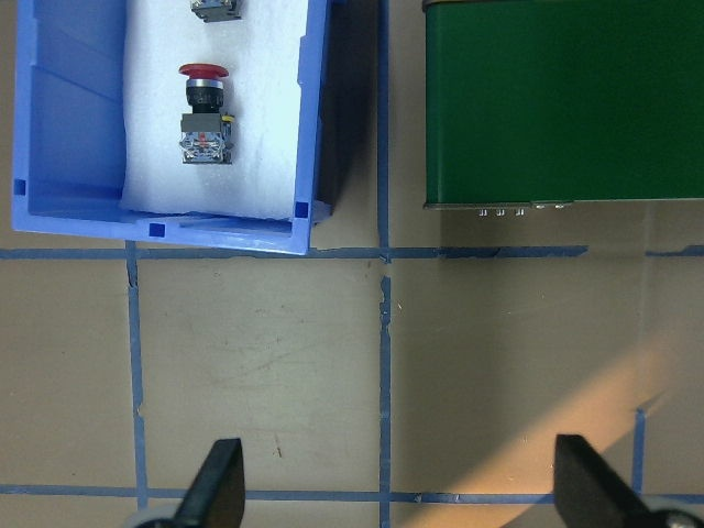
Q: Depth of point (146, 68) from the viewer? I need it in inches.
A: 17.3 inches
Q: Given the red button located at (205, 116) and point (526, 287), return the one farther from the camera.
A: point (526, 287)
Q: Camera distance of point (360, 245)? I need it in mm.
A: 475 millimeters
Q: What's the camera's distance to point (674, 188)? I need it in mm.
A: 384 millimeters
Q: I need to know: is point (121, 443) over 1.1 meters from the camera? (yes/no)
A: no
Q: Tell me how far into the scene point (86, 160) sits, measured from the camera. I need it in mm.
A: 399 millimeters
